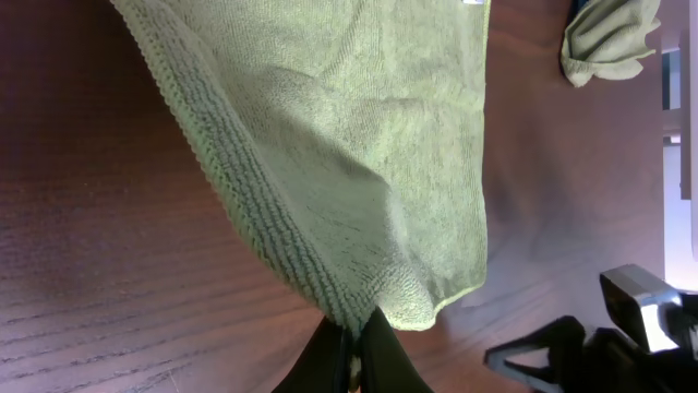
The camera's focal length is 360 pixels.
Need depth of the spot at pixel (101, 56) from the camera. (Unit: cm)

15.1cm

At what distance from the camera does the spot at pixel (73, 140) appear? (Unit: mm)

146mm

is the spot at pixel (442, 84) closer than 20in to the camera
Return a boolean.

True

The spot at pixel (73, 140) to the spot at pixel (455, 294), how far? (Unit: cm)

27.5cm

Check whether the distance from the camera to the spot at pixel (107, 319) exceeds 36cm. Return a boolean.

False

